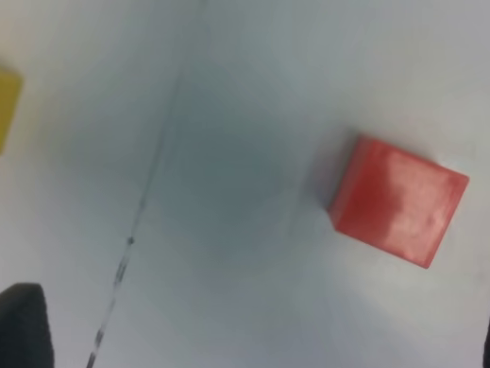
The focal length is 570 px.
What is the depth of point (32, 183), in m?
0.288
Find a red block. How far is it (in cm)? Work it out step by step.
Pixel: (397, 199)
Edges: (343, 179), (448, 223)
Size in the image = √((448 − 343)² + (223 − 179)²) = 114 px
Physical size ≈ 4.9 cm
Distance from the camera = focal length × physical size ÷ size in the image = 570 × 4.9 ÷ 114 = 24.5 cm
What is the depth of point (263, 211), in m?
0.279
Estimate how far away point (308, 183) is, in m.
0.275
